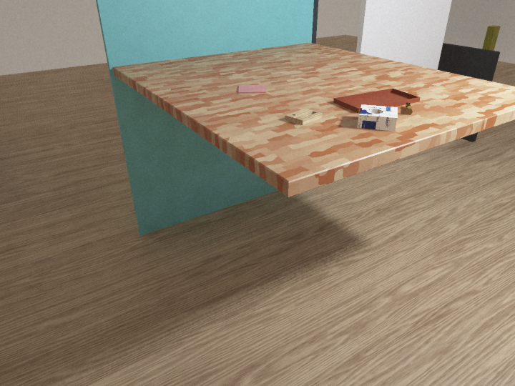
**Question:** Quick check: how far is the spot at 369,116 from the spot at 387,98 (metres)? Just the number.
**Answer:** 0.238

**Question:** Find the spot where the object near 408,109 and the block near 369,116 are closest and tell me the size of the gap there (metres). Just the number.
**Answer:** 0.048

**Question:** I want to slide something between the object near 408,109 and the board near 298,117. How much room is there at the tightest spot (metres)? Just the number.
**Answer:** 0.191

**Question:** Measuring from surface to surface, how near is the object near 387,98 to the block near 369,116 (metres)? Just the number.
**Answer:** 0.024

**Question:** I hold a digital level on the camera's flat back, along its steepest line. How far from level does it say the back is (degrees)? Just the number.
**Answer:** 61

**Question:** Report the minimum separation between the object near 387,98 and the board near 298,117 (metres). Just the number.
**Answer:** 0.090

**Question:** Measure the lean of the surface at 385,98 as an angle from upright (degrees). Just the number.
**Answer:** 90

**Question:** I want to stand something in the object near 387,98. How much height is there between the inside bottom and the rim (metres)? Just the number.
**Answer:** 0.010

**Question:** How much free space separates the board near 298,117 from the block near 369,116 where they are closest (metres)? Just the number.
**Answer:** 0.081

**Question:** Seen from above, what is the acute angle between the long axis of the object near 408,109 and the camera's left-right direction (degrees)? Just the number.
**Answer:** 74

